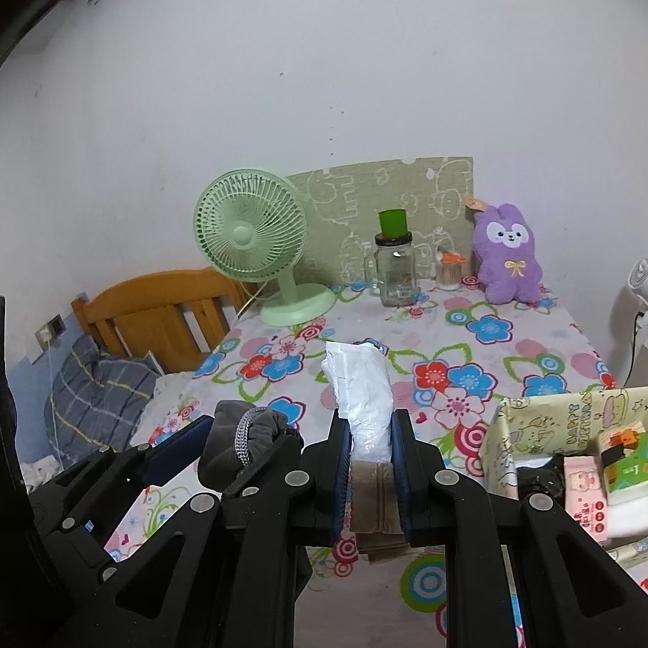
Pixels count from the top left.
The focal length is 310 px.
Prompt: How wide do my fingers need to spread to hold the white plastic-wrapped packet? (in metres) Just the number.
Response: 0.022

Prompt: How far is the yellow patterned fabric box at 561,421 from the white plastic-wrapped packet at 356,372? (in metres) Just the number.
Response: 0.223

Prompt: Which of these is closer to the viewer: the yellow patterned fabric box or the white plastic-wrapped packet?
Response: white plastic-wrapped packet

